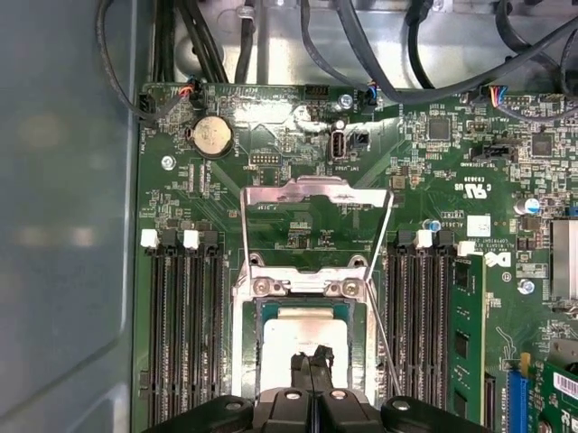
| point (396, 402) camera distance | 101 millimetres |
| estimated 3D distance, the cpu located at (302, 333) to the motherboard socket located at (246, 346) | 32 millimetres |
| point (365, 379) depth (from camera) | 190 millimetres |
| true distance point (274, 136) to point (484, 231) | 126 millimetres |
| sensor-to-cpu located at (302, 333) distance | 183 millimetres |
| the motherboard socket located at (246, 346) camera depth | 188 millimetres |
